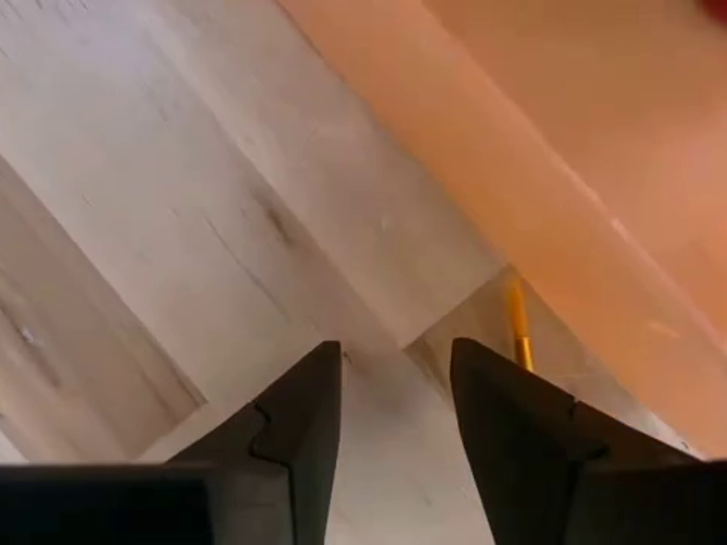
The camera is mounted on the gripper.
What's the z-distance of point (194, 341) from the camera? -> 11 cm
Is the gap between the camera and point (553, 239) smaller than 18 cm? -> Yep
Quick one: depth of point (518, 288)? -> 12 cm
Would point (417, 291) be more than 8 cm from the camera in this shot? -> Yep
